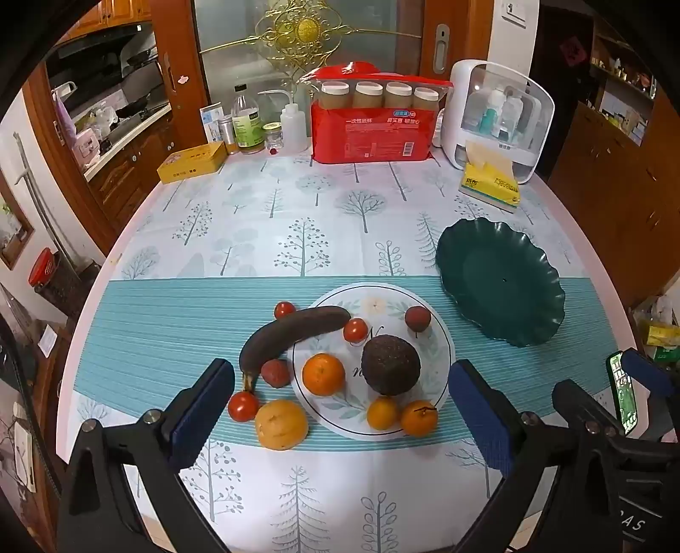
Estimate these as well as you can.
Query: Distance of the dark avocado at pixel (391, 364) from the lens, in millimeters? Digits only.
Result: 237
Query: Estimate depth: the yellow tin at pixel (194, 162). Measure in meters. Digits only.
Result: 0.523
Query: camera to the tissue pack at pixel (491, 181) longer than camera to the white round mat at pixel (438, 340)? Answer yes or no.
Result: Yes
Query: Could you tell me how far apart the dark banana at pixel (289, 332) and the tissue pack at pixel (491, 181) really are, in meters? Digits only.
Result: 0.479
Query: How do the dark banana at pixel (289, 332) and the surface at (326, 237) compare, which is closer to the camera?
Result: dark banana at pixel (289, 332)
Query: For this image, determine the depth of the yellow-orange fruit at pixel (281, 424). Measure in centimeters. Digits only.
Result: 20.8
